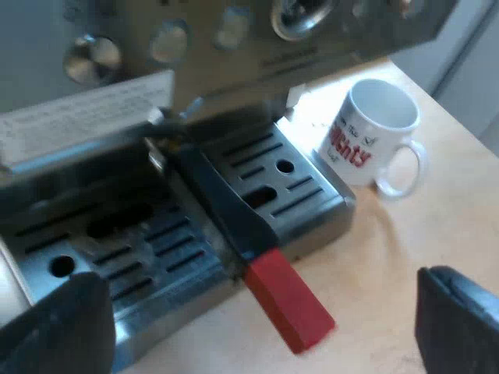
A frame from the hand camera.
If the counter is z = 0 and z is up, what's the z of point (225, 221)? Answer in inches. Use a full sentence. Relative to the counter, the height of point (225, 221) is 7.9 in.
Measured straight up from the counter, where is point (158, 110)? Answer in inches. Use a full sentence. Point (158, 110) is 9.7 in above the counter.
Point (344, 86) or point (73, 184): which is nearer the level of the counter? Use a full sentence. The one that's lower is point (344, 86).
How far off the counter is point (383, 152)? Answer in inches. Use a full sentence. Point (383, 152) is 2.4 in above the counter.
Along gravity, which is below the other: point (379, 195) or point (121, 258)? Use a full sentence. Of point (379, 195) and point (121, 258), point (379, 195) is lower.
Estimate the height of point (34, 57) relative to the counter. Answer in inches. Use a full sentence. Relative to the counter, the height of point (34, 57) is 11.2 in.
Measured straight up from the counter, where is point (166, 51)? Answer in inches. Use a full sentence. Point (166, 51) is 10.8 in above the counter.
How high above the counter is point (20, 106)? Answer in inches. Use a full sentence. Relative to the counter, the height of point (20, 106) is 10.5 in.
